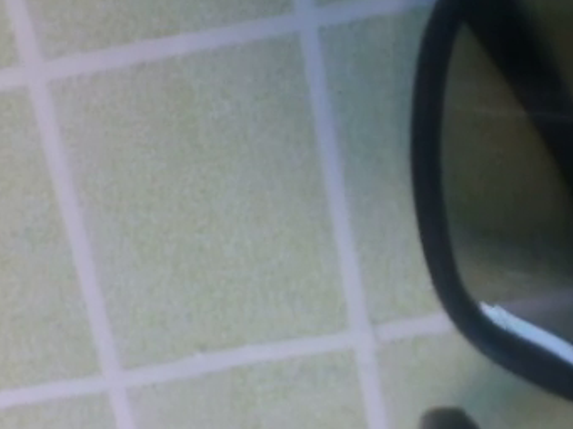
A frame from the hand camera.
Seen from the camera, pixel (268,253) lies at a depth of 6.5 inches.
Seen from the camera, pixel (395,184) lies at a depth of 6.4 inches.
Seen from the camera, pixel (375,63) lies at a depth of 6.3 inches.
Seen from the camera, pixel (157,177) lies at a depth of 6.4 inches.
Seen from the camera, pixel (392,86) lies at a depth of 6.3 inches.
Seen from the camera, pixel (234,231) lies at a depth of 6.5 inches.
